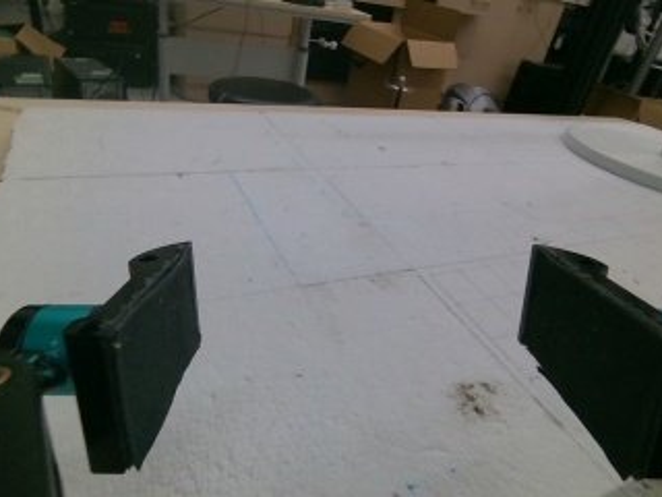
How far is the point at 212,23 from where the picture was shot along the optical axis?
203.6cm

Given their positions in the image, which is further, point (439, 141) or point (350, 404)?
point (439, 141)

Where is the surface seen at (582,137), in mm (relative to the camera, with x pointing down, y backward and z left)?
(-120, -494, -273)

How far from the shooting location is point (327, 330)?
0.630ft

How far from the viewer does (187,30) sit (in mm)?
2004

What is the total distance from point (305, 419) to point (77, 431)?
0.070 meters

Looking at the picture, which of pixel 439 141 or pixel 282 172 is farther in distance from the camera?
pixel 439 141

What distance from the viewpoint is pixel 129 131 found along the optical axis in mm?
338

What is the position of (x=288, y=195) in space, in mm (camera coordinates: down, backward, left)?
(-34, -291, 28)

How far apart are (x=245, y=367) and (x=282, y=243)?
0.292 feet

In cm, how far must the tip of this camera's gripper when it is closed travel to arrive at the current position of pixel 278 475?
6.9

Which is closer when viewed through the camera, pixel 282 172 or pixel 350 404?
pixel 350 404

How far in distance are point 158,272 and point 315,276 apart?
0.142m

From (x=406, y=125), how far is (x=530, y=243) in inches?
8.85

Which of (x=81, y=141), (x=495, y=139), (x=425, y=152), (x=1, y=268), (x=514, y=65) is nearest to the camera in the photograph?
(x=1, y=268)

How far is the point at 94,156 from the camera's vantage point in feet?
0.959

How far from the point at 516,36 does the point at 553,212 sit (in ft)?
10.921

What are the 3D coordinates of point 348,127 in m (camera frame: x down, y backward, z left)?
(-0.116, -0.431, -0.016)

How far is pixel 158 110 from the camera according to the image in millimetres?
386

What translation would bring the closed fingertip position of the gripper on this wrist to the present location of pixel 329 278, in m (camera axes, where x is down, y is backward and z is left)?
(0.007, -0.109, 0.007)

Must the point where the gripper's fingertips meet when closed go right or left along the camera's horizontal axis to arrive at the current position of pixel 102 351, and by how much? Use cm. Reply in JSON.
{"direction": "left", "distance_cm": 3.9}

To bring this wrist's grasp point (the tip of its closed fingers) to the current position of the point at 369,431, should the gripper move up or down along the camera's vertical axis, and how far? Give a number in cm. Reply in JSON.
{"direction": "down", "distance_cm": 5.5}

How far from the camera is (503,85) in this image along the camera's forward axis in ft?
10.814

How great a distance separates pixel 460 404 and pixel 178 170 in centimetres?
22.5

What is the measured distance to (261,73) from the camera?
205.9 cm

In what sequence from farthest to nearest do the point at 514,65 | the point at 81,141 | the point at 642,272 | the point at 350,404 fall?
the point at 514,65 > the point at 81,141 > the point at 642,272 > the point at 350,404

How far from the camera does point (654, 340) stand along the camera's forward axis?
66mm
